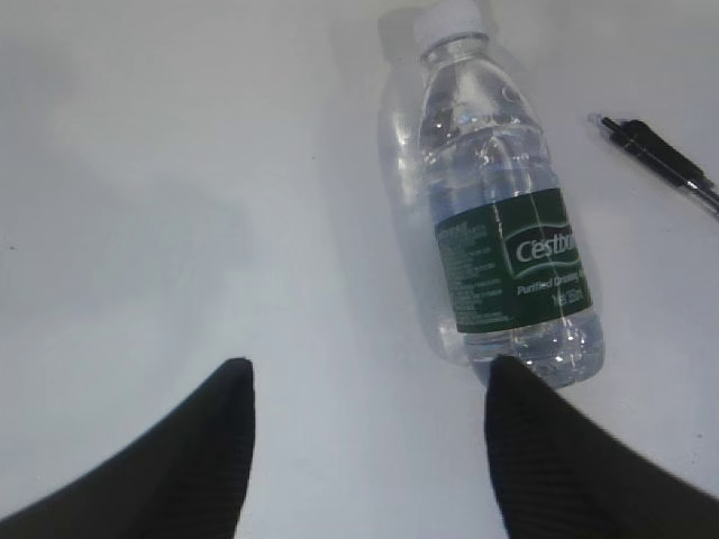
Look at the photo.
Question: What sideways direction in this view does the bottle near (515,275) need to be moved for it to be in line with the gripper? Answer in JSON.
Answer: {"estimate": "left"}

Question: The bottle near (515,275) doesn't move. Which way, right or left, does the black pen near (633,135) need to travel in the image to reach it? Answer in JSON.
Answer: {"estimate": "left"}

Question: Considering only the image's vertical axis, to reach the bottle near (515,275), which way does the black pen near (633,135) need to move? Answer in JSON.
Answer: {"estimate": "down"}

Question: Looking at this image, if the gripper moves 25 centimetres forward, will the fingertips stop short of the black pen near (633,135)? Answer in JSON.
Answer: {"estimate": false}

